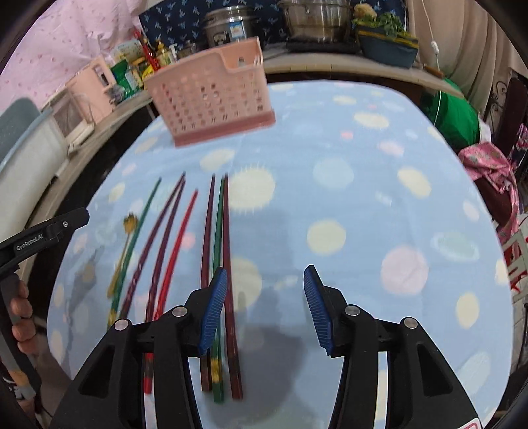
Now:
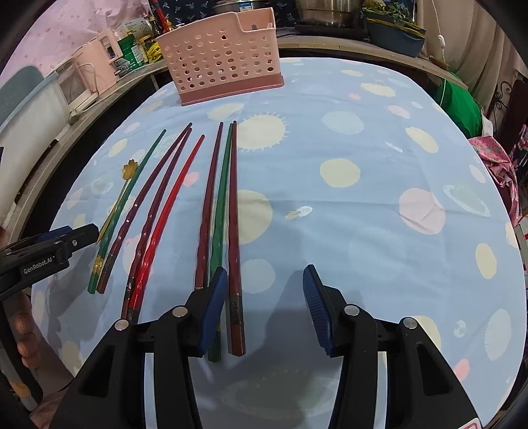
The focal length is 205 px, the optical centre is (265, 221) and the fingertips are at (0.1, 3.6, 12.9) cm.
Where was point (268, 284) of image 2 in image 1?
[259, 345]
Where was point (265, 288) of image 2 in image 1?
[257, 348]
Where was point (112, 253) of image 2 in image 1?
[124, 311]
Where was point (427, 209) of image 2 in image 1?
[409, 269]
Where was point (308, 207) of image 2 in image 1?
[295, 276]
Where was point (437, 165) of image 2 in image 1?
[427, 212]
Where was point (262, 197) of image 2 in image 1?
[253, 265]
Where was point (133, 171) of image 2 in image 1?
[134, 226]
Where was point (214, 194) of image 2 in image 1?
[210, 261]
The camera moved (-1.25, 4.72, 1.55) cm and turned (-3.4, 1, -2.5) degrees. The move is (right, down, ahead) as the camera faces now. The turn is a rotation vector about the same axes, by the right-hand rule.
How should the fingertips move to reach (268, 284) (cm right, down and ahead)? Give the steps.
Same point in image 1: (259, 345)
Lens distortion: too large to triangulate
Depth ≈ 12.6 cm
Right of the camera = (x − centre x) × depth ÷ focal length = (268 − 265) × 12.6 ÷ 205 = 0.2 cm
Down from the camera = (y − centre y) × depth ÷ focal length = (284 − 221) × 12.6 ÷ 205 = 3.9 cm
From the fingertips = (right, down, depth) − fingertips = (0.2, 3.9, 12.6) − (0.1, 3.6, 12.9) = (0.1, 0.3, -0.3) cm
Would closing now pinch that exact spot? yes
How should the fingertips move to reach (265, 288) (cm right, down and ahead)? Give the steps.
Same point in image 1: (257, 348)
Lens distortion: too large to triangulate
Depth ≈ 12.5 cm
Right of the camera ≈ 0.0 cm
Down from the camera ≈ 4.3 cm
From the fingertips = (right, down, depth) − fingertips = (0.0, 4.3, 12.5) − (0.1, 3.6, 12.9) = (-0.1, 0.7, -0.4) cm
Would closing now pinch that exact spot? yes
